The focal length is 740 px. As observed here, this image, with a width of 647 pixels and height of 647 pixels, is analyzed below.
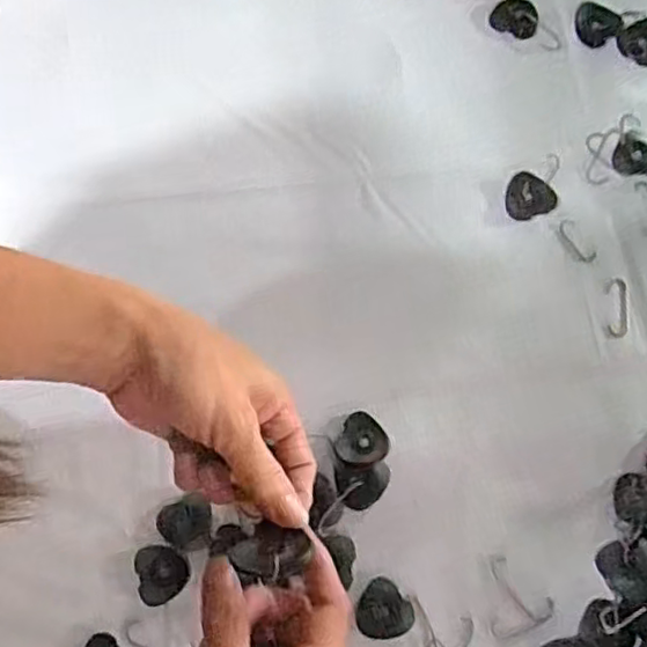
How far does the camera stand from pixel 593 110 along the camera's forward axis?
551mm

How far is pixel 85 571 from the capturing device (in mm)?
476

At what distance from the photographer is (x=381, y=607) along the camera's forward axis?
0.466 meters

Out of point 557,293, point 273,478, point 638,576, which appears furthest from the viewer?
point 557,293

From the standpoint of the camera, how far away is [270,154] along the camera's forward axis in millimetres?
550

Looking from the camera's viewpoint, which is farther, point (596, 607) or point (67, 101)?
point (67, 101)

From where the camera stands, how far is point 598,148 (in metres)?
0.544

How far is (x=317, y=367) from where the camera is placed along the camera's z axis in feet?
1.666

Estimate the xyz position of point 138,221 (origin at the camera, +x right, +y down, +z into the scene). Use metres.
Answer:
(-0.133, -0.073, 0.537)

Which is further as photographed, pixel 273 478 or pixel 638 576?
pixel 638 576

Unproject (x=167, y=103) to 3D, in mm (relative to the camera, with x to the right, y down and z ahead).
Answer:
(-119, -168, 568)

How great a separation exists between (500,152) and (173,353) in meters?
0.326

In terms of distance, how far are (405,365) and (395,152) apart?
15.7 centimetres

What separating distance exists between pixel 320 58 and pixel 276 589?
0.391 meters

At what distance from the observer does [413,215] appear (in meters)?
0.534

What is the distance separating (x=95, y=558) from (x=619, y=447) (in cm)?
35.1

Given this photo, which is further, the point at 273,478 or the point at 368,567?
the point at 368,567

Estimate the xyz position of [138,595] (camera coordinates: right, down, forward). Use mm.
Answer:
(-118, 173, 474)

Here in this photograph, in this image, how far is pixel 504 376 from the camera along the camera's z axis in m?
0.510

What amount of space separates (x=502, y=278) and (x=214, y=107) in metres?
0.251

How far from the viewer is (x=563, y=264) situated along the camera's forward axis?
1.730 ft

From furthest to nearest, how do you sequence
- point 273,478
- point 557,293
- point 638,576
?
point 557,293 → point 638,576 → point 273,478

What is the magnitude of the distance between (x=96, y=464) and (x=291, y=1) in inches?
14.81
